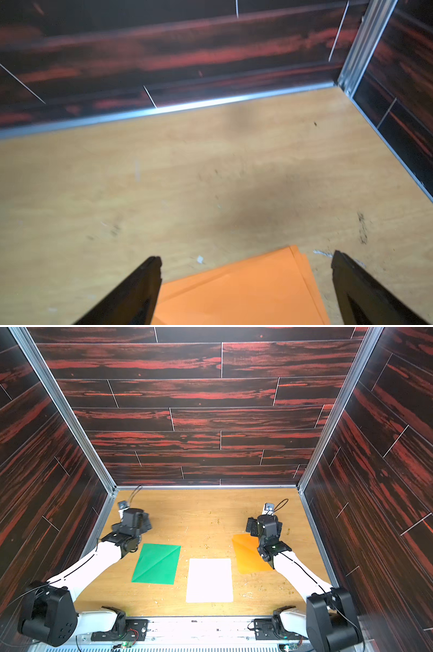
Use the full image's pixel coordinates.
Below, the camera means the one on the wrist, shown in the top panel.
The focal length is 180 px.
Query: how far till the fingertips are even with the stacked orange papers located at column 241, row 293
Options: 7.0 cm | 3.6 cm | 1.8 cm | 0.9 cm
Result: 7.0 cm
